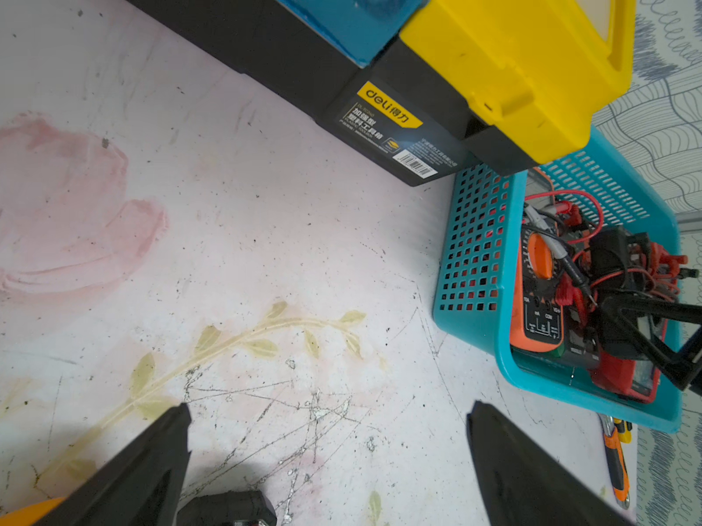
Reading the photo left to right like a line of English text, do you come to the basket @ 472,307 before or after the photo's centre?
after
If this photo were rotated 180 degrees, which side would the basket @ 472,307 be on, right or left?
left
